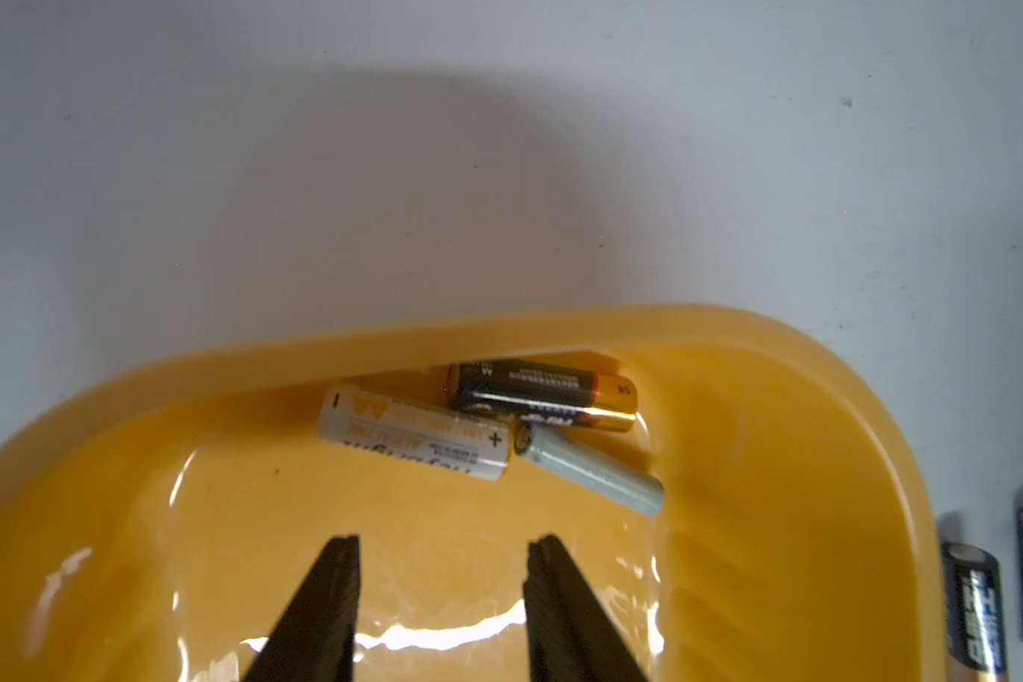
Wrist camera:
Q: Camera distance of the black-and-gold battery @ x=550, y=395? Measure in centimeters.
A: Close to 13.0 centimeters.
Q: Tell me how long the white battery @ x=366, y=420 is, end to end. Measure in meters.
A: Looks like 0.048 meters.
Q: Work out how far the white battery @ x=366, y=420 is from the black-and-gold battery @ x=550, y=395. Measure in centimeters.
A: About 4.7 centimeters.
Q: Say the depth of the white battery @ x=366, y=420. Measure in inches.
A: Approximately 4.8 inches.
